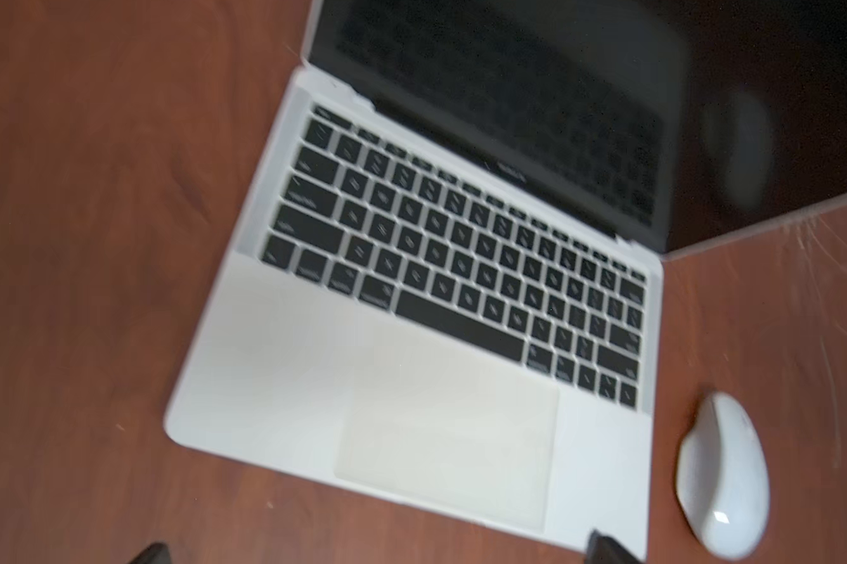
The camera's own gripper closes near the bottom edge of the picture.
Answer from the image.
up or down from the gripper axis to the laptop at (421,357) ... down
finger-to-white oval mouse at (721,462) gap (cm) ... 33
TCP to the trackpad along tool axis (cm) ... 14
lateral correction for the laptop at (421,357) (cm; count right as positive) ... 2
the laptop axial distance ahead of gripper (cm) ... 15
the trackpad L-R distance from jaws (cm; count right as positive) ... 4
